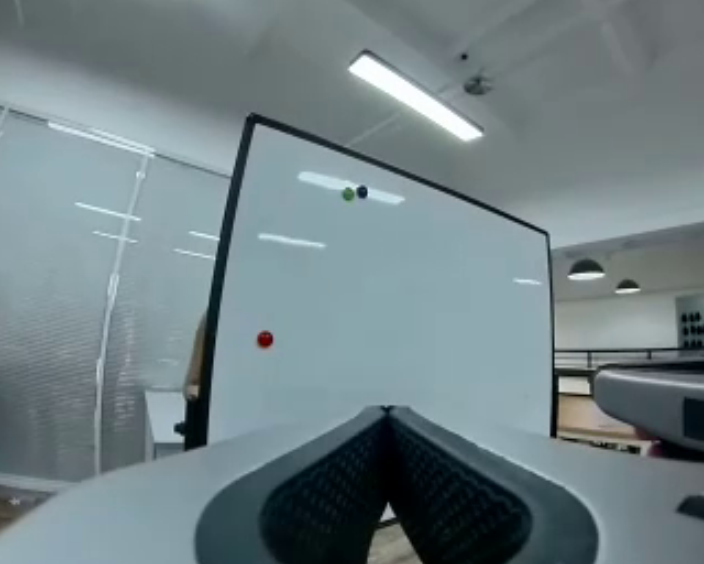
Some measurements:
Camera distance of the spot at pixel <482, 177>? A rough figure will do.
3.7 metres

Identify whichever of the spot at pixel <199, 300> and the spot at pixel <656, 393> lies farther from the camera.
The spot at pixel <199, 300>

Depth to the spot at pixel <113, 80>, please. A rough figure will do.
2.0 metres

